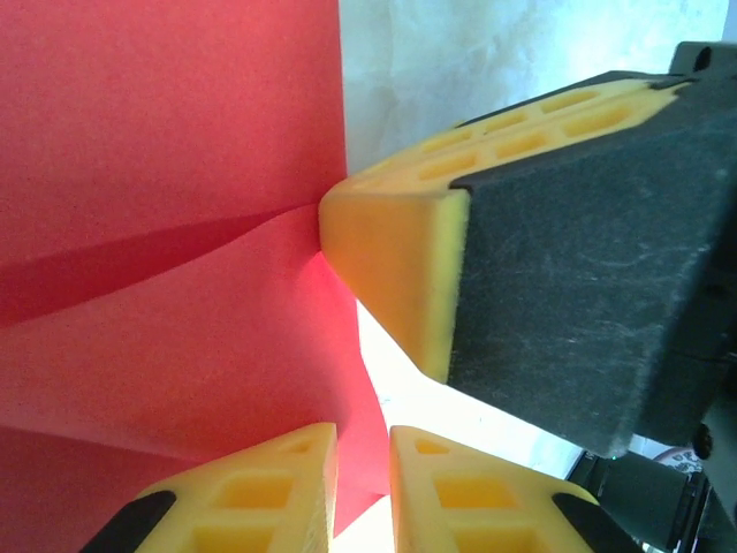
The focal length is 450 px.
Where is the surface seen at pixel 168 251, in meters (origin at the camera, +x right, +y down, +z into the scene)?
(-0.032, -0.005, 0.075)

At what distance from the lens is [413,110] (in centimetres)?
11.3

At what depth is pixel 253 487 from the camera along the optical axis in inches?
2.83

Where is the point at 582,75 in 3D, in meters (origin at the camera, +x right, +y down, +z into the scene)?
(0.091, -0.085, 0.186)

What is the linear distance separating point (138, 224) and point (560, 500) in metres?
0.074

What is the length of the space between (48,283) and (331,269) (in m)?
0.054

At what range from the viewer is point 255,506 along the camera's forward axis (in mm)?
73

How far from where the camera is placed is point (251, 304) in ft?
0.293

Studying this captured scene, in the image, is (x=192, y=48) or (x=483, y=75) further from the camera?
(x=483, y=75)

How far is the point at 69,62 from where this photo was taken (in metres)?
0.059

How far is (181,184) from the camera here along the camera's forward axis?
2.91 inches

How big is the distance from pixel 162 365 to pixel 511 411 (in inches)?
2.33

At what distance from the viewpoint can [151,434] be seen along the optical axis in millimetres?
80

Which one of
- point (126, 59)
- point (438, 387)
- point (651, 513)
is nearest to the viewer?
point (126, 59)

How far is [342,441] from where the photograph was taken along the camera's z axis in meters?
0.122

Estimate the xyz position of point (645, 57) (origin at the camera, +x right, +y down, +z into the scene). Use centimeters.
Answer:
(15.5, -12.2, 24.5)

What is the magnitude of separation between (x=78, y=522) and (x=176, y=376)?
27 millimetres

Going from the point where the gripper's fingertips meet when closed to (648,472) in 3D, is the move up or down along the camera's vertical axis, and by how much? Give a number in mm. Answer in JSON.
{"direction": "down", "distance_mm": 106}

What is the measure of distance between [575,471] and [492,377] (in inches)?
13.68

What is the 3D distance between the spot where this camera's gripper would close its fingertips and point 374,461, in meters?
0.046

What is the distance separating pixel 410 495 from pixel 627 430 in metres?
0.035

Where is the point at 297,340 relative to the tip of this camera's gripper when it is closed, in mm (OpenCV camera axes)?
(-15, -21, 7)

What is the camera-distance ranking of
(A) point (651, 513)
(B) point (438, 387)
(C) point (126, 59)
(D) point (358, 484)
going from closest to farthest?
(C) point (126, 59), (D) point (358, 484), (B) point (438, 387), (A) point (651, 513)

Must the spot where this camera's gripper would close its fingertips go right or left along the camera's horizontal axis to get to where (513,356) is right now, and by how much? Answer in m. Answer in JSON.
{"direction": "right", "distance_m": 0.021}

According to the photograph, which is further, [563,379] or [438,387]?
[438,387]

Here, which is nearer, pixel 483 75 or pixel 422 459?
pixel 422 459

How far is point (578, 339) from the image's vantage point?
0.202 ft
